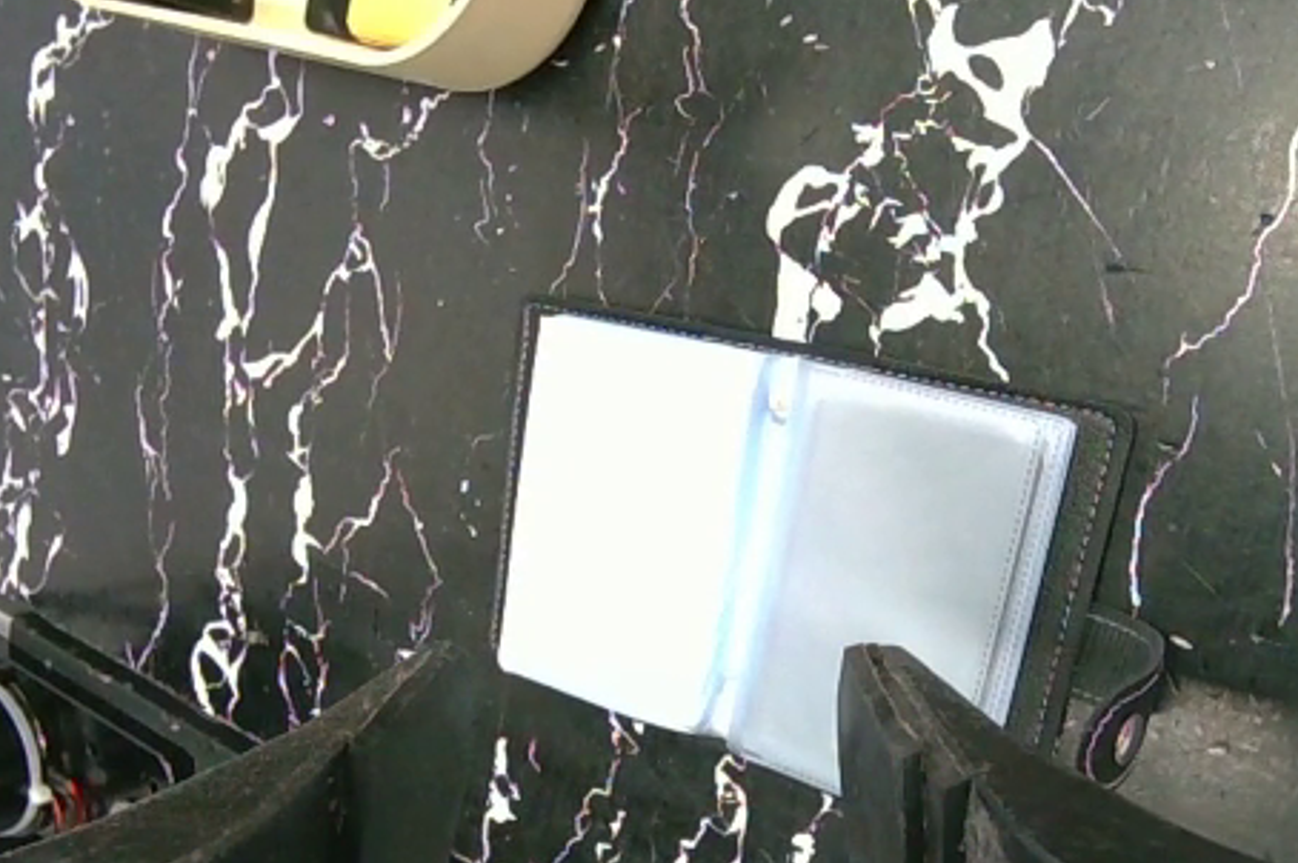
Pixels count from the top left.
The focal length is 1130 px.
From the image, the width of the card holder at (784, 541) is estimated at four inches.
